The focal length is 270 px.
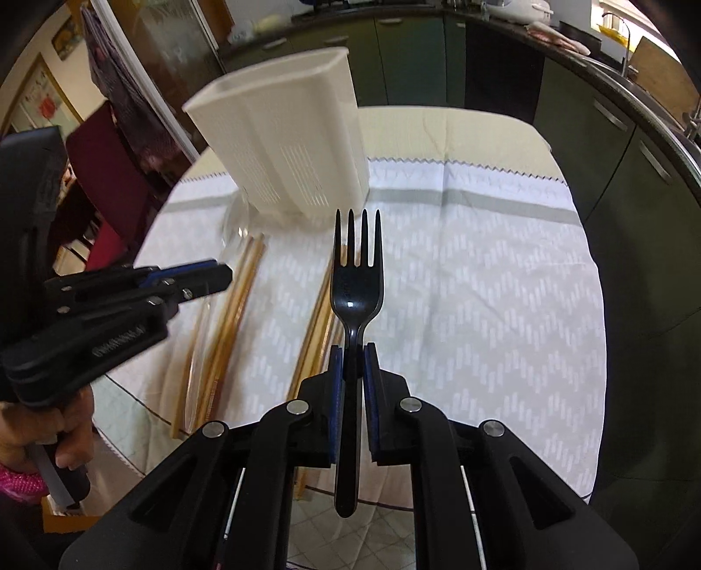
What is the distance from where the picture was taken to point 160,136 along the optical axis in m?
0.832

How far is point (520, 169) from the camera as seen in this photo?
25.7cm

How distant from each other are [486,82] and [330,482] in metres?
1.428

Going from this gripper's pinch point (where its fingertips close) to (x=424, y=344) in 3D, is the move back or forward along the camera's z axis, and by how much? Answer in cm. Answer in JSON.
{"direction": "forward", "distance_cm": 7.0}

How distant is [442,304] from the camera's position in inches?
8.26

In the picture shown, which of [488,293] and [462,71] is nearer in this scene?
[488,293]

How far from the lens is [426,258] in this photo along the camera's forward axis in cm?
23.0

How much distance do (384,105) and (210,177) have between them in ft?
5.014

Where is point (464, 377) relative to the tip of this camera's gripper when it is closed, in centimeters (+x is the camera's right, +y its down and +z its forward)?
(8.6, 2.9, 5.2)

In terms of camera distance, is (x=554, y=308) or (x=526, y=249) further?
(x=526, y=249)

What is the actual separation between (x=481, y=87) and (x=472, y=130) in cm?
105.0

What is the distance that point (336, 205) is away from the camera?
0.253m

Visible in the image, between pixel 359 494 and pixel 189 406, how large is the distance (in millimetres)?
176

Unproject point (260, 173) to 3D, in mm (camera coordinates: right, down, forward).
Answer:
(-84, -111, 231)

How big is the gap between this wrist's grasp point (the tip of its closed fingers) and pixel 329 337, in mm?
89

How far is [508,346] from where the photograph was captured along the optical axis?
183mm

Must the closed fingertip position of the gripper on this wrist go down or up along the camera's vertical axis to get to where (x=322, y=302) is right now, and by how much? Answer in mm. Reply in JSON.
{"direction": "up", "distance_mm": 25}

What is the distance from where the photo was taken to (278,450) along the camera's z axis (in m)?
0.061

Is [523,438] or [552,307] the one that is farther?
[552,307]

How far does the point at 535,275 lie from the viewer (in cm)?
20.1

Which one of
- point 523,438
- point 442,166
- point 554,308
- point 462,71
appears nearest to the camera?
point 523,438

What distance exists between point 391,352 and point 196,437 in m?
0.161

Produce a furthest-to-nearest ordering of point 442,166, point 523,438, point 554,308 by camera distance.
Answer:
point 442,166, point 554,308, point 523,438

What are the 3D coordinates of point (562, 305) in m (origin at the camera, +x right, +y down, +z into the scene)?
(0.191, 0.014, 0.184)

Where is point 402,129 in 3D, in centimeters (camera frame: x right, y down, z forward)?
(7.6, -22.4, 32.4)

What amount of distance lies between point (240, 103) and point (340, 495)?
0.241 m

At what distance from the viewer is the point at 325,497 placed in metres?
0.161
